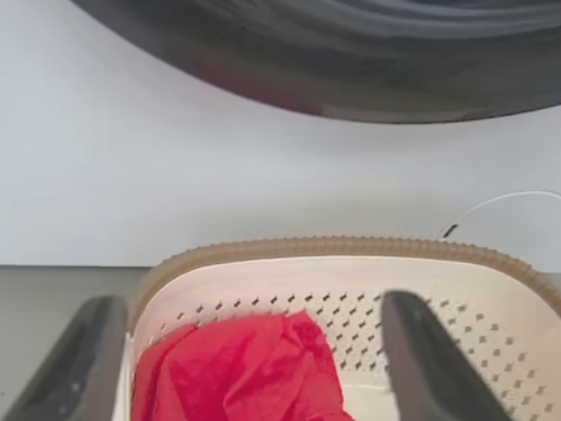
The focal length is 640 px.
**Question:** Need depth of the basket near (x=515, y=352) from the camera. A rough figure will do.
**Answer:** 45 centimetres

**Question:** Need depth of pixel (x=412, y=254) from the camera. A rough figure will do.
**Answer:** 43 centimetres

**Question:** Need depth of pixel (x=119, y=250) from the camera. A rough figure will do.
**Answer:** 48 centimetres

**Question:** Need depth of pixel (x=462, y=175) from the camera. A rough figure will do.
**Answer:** 45 centimetres

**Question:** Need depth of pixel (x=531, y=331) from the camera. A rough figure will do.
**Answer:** 44 centimetres

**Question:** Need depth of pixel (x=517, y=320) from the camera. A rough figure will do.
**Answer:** 44 centimetres

